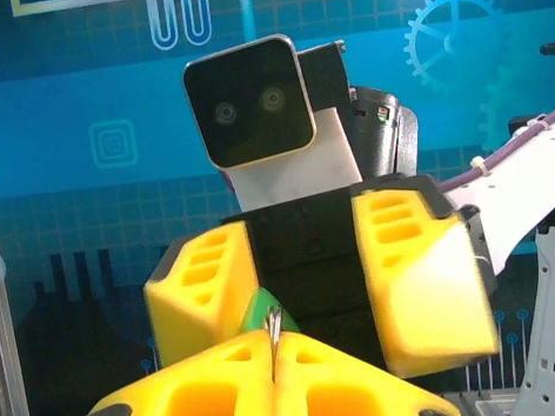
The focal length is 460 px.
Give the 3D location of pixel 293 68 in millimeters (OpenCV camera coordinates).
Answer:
(6, -50, 162)

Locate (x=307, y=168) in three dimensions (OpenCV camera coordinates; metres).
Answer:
(0.012, -0.015, 0.179)

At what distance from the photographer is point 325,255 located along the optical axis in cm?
17.0

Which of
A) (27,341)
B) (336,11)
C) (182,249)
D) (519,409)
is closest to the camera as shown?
(182,249)

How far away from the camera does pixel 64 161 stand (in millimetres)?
747

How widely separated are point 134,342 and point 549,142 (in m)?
0.69

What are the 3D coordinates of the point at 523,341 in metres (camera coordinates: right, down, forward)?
(0.393, 0.212, 0.741)

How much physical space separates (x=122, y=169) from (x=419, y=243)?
0.70m

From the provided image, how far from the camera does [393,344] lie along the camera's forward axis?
89mm

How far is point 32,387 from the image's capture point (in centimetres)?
82.4

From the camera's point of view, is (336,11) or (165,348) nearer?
(165,348)

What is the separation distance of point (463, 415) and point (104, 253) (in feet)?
2.05

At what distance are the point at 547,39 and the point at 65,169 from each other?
78.0cm

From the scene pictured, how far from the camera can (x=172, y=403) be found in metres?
0.07

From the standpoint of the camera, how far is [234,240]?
142 millimetres

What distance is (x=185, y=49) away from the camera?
70.4 cm

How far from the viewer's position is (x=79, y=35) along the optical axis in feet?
2.33

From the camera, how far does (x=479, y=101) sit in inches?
27.30

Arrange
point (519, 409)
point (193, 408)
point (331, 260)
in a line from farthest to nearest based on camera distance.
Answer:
point (519, 409), point (331, 260), point (193, 408)

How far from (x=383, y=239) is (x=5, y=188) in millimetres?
811

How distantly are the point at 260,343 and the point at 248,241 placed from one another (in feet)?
0.28

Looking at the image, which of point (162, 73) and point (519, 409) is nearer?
point (519, 409)

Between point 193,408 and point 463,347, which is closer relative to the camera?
point 193,408
